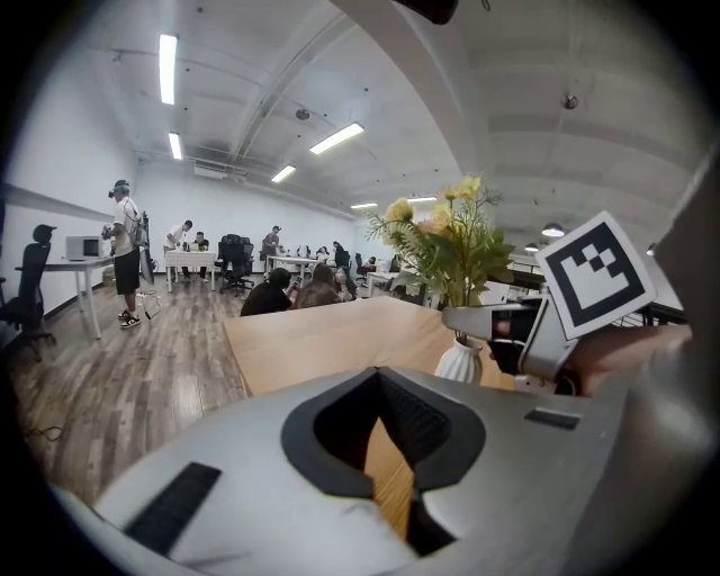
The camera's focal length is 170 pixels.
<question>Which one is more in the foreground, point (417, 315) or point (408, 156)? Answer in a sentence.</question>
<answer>In the comparison between point (417, 315) and point (408, 156), the closer to the camera is point (417, 315).</answer>
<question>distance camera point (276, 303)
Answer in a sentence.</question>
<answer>The scene depth at point (276, 303) is 1.41 m.</answer>
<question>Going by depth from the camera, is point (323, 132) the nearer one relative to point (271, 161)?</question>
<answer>yes</answer>
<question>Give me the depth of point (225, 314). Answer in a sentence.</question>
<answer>Point (225, 314) has a depth from the camera of 1.89 m.</answer>
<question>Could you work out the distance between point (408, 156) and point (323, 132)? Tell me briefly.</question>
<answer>Straight-line distance, point (408, 156) to point (323, 132): 1.94 m.</answer>
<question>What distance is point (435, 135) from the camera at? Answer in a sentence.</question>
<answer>From where the picture was taken, point (435, 135) is about 2.44 m away.</answer>
